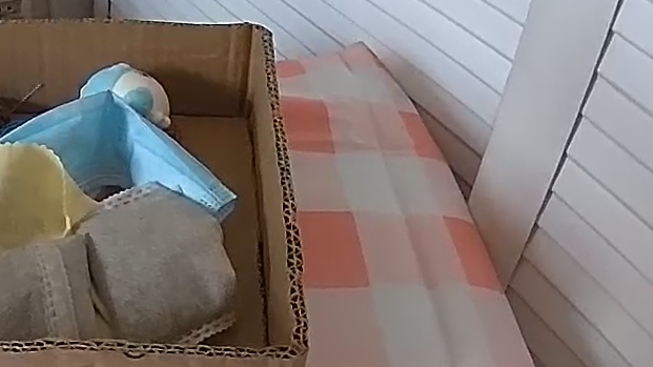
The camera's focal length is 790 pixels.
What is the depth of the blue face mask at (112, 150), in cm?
38.2
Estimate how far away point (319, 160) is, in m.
0.46
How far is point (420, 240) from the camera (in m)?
0.41
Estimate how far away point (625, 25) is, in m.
0.32
